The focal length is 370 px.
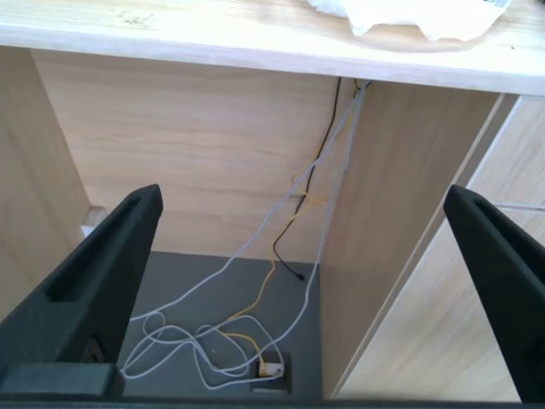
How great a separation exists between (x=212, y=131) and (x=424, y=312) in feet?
2.106

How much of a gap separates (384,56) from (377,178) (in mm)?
417

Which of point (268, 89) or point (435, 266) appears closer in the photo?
point (435, 266)

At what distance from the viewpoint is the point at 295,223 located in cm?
116.1

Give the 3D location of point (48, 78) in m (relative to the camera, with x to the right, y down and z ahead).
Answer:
(-0.515, -0.288, 0.886)

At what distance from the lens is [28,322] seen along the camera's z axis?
2.99 inches

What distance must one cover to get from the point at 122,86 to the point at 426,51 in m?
0.761

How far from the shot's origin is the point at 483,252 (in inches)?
4.36

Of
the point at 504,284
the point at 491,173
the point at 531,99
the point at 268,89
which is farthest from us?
the point at 268,89

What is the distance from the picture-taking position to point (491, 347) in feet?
2.120

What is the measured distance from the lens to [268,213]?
1145 millimetres

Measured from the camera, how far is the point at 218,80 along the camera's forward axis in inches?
33.86

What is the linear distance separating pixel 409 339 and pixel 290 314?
1.873 ft

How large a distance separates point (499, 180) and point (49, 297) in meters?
0.401

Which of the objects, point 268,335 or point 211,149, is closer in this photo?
point 211,149

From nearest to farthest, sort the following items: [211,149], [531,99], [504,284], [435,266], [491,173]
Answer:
[504,284]
[531,99]
[491,173]
[435,266]
[211,149]

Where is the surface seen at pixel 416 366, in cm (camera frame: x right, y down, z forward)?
(27.7, 31.2, 72.5)

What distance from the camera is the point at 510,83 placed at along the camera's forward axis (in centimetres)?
30.3

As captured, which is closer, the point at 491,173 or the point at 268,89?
the point at 491,173

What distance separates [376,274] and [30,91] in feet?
2.733

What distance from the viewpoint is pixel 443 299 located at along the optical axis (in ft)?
1.765

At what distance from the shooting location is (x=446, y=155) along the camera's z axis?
0.435 metres

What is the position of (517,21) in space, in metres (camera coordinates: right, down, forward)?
(0.261, -0.195, 0.404)
